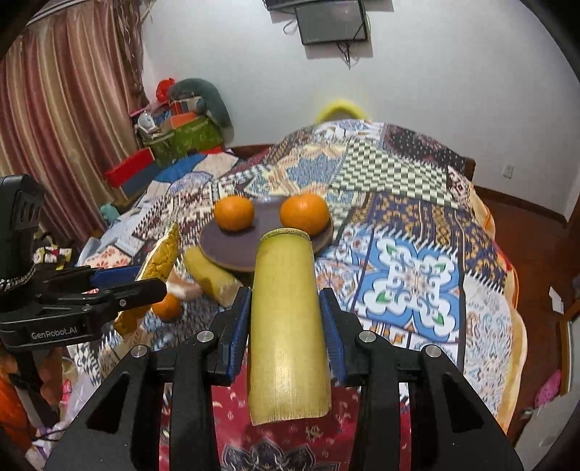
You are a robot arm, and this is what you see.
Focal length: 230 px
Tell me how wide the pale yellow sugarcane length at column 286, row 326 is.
It's about 33 mm across.
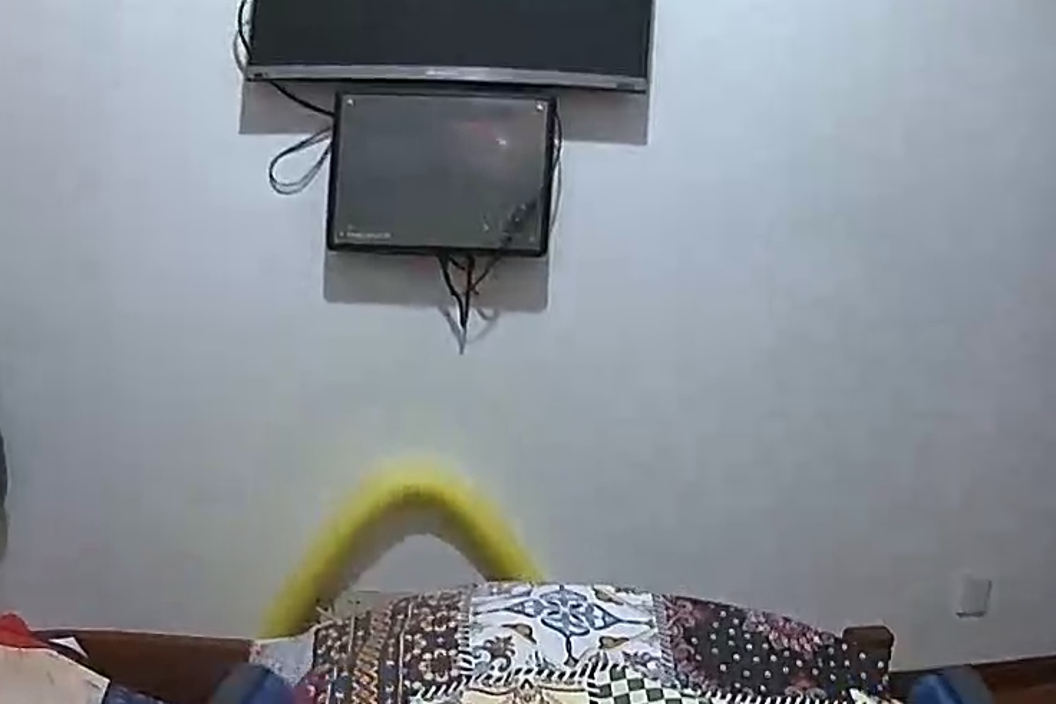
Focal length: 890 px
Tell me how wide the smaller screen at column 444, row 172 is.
It's about 397 mm across.
